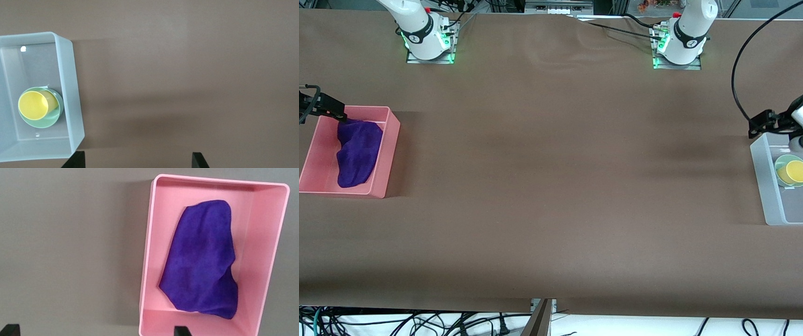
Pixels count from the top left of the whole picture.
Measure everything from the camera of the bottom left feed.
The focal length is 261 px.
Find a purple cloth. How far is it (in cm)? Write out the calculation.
Pixel: (203, 259)
Opposite edges: (198, 203), (198, 312)
Apparent size = 312 - 203 = 109 px
Real size ~ 24.3 cm
Depth = focal length * real size / apparent size = 261 * 24.3 / 109 = 58.2 cm
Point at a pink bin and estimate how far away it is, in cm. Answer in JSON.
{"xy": [258, 256], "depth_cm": 52.4}
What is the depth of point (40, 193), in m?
0.546
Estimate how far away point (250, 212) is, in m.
0.559
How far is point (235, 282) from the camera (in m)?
0.597
